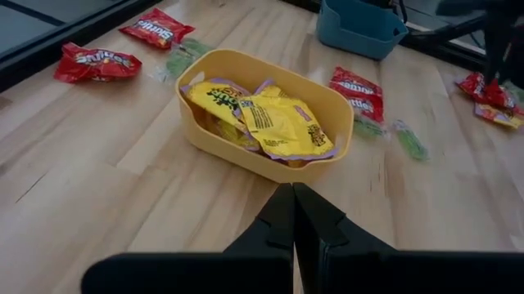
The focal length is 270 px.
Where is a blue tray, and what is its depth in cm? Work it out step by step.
Pixel: (348, 32)
Edge pixels: (318, 15), (400, 39)
Size in pixels = √((400 - 318)² + (39 - 15)²) = 85 px
Physical size ≈ 14.8 cm
Depth = focal length × physical size / size in pixels = 270 × 14.8 / 85 = 47.0 cm
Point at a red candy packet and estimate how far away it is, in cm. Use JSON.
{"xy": [99, 64], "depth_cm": 27.5}
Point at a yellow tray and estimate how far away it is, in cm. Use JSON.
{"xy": [230, 64], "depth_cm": 28.1}
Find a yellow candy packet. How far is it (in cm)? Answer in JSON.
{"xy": [279, 118], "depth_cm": 23.4}
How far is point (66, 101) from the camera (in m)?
0.252
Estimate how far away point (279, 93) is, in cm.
27.0
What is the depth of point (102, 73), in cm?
27.0
